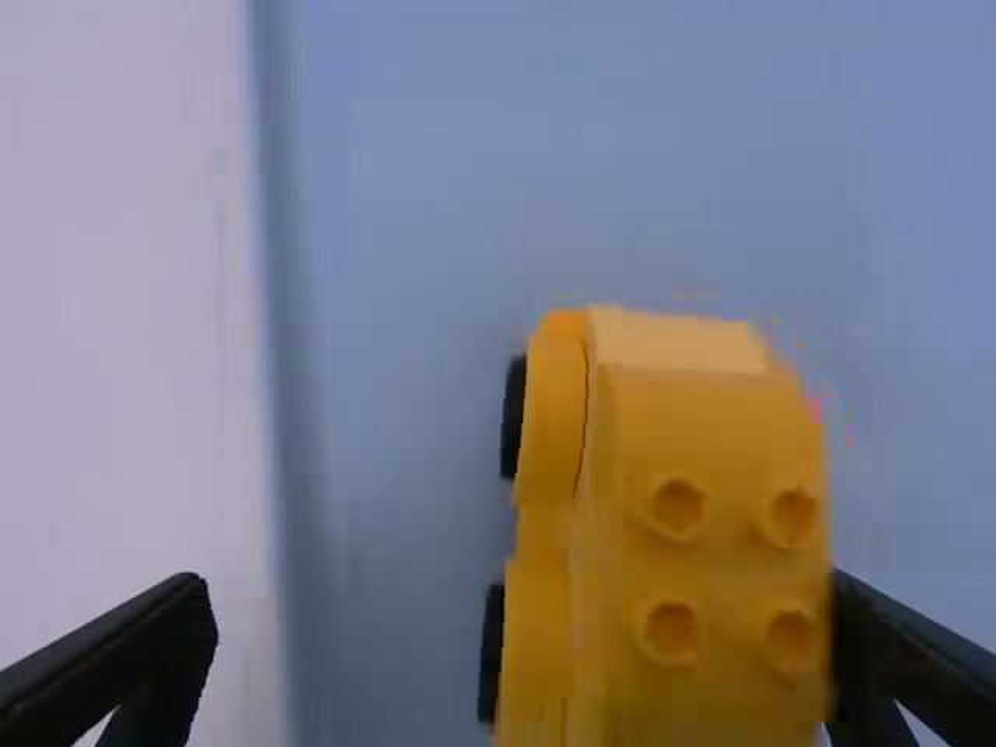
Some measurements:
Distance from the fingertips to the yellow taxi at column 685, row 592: 3.0cm.
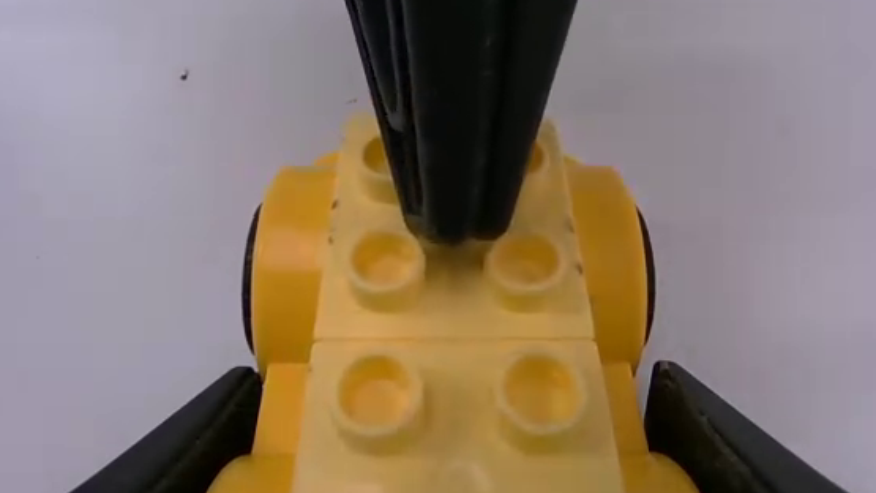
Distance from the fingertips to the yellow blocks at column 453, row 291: 3.2cm.
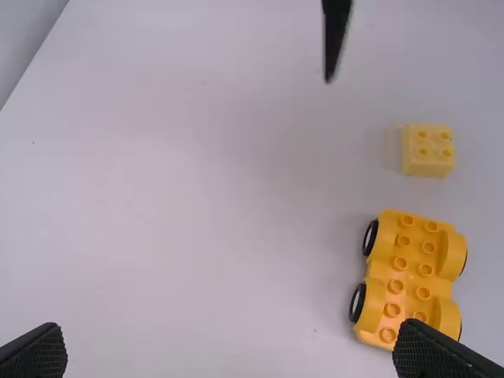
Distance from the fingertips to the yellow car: 17.9cm.
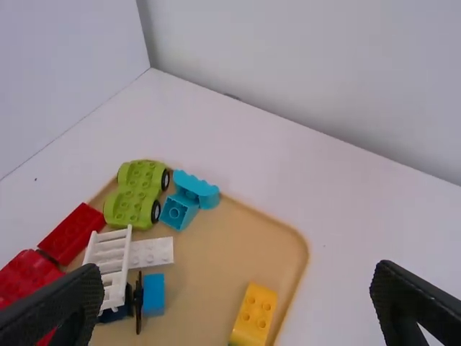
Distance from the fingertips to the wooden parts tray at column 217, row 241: 24.9cm.
